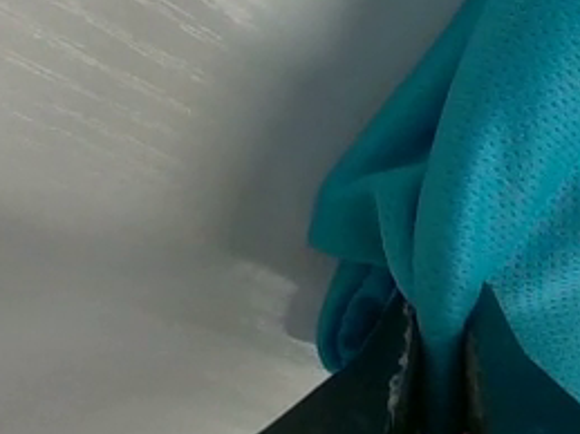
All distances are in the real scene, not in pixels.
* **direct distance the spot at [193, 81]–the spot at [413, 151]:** 0.04 m
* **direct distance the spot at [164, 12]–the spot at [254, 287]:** 0.05 m
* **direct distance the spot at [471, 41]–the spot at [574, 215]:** 0.03 m
